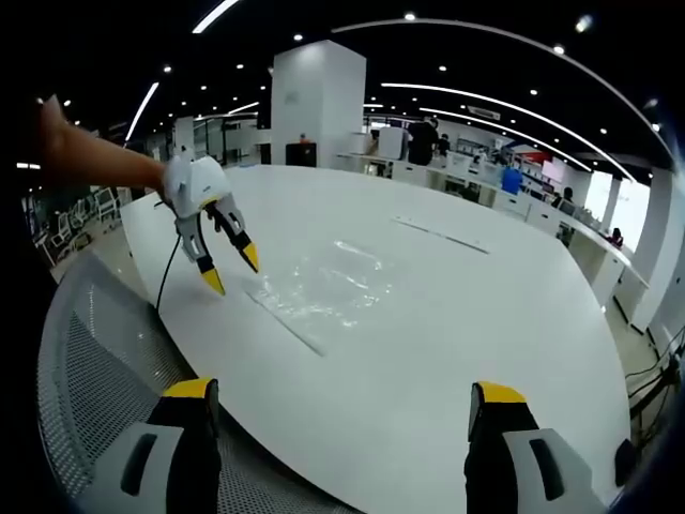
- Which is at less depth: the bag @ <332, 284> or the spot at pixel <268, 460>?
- The nearer one is the spot at pixel <268, 460>.
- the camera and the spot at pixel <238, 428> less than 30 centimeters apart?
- yes
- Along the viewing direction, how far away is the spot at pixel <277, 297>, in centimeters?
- Looks like 32.6 centimeters.
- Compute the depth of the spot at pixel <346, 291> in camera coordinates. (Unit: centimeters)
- Estimated at 34.5 centimeters.
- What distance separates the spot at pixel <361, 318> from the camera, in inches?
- The depth is 11.8 inches.
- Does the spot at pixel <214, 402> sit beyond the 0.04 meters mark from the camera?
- yes
